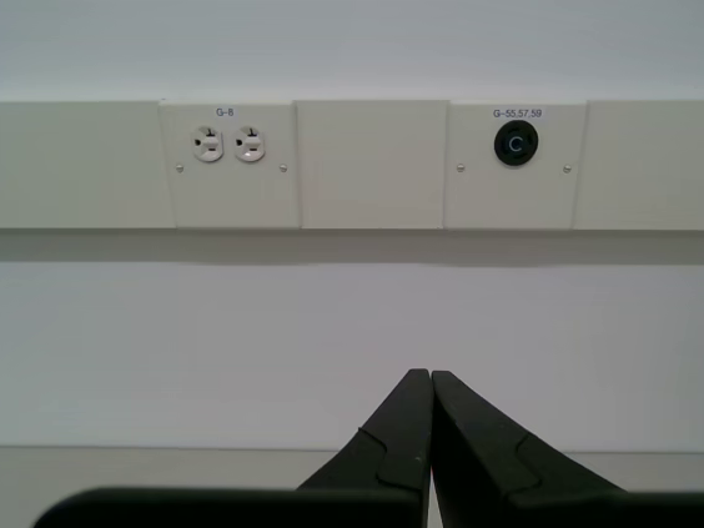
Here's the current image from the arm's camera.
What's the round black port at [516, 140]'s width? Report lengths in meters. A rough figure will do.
0.04
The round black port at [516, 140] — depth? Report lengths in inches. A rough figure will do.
17
